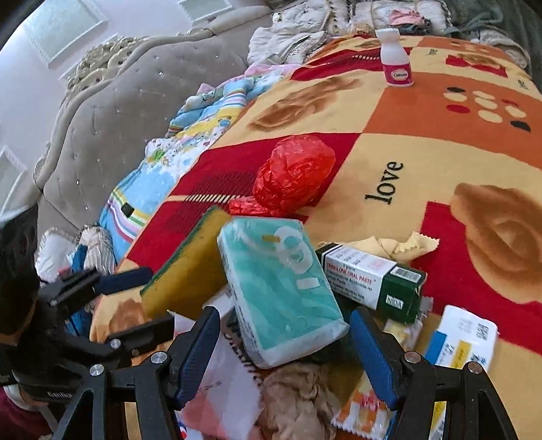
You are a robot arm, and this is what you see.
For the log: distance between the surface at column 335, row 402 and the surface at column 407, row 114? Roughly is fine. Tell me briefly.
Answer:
Just about 32 centimetres.
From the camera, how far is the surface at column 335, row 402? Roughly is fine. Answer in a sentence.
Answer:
That's 10 centimetres.
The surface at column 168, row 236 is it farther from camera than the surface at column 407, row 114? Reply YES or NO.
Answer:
YES
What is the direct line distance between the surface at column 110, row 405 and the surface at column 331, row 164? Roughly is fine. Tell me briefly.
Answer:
About 21 centimetres apart.
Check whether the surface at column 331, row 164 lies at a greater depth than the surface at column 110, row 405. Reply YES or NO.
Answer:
YES
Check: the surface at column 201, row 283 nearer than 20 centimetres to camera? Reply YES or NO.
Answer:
YES
